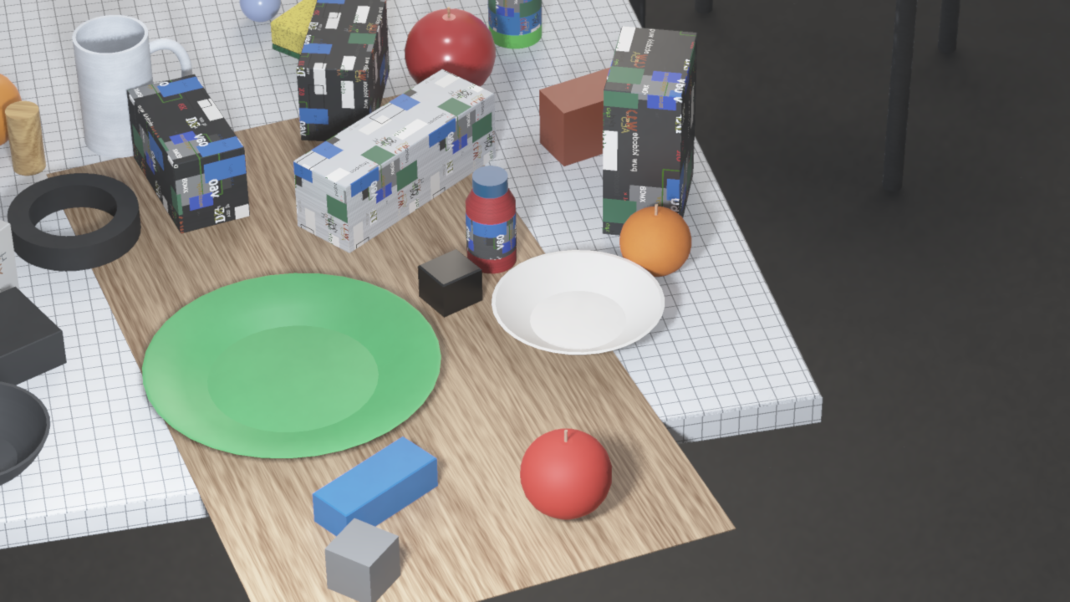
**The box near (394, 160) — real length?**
0.21 meters

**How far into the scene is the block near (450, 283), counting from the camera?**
2.44 meters

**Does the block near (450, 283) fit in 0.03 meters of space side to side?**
no

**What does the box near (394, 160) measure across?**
0.09 meters

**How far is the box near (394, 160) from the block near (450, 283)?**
0.15 meters

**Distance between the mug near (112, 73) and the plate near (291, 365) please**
0.36 meters

